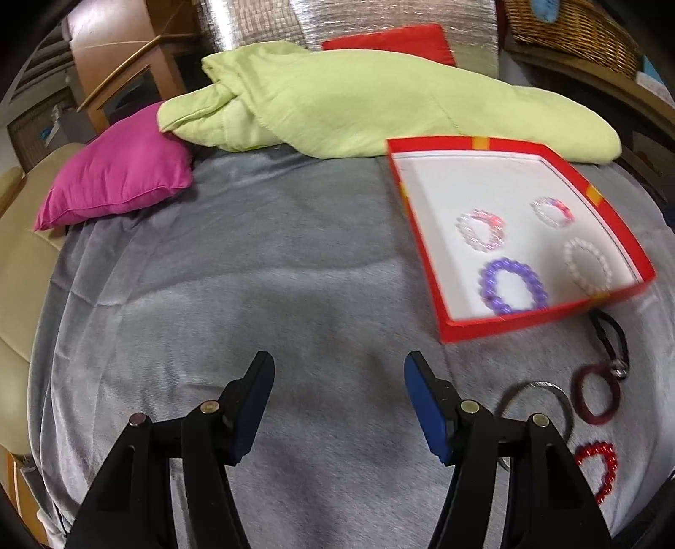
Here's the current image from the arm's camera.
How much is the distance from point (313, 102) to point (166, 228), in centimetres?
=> approx 30.5 cm
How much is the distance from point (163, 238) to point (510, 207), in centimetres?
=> approx 47.3 cm
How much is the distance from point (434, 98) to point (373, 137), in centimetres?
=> approx 11.1 cm
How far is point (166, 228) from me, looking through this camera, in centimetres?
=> Looks like 35.9 cm.
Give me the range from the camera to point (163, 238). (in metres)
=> It's about 0.338 m away.
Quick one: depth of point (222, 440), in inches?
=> 2.5 in, roughly.
